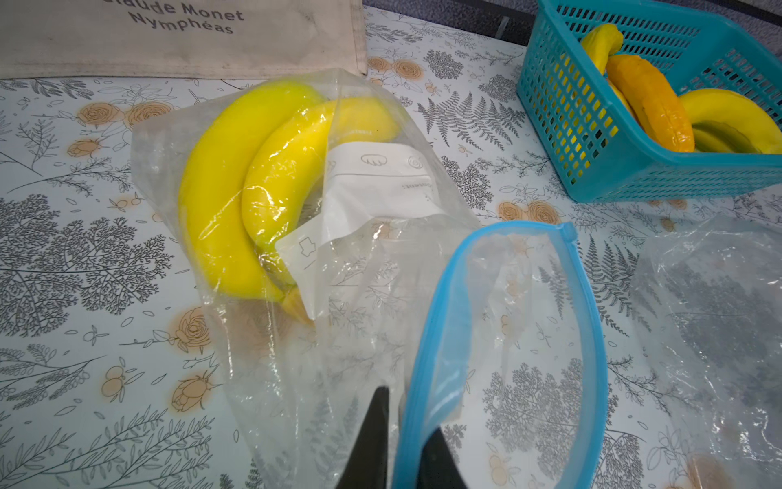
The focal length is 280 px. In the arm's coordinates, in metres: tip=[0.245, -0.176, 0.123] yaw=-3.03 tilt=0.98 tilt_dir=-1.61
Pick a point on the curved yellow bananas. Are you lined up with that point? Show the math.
Curved yellow bananas: pixel (220, 190)
Where the gripper would land if it went straight down: (360, 399)
Gap right in the image ≈ -0.093 m
Gap up in the image ≈ 0.097 m
Image right, in the arm's axes = (cos(yaw), sin(yaw)) = (cos(-3.03), sin(-3.03)) = (-0.994, -0.111)
Image up, in the arm's axes = (-sin(yaw), cos(yaw)) = (0.111, -0.994)
Move = gap right × image right + gap up × image up = -0.093 × (-0.994, -0.111) + 0.097 × (0.111, -0.994) = (0.103, -0.086) m
Goal = tip + move = (0.245, -0.176) + (0.103, -0.086) = (0.348, -0.262) m
Length of the move = √(0.103² + (-0.086)²) = 0.134 m
Lined up (within 0.02 m)? 0.134 ≥ 0.02, so no
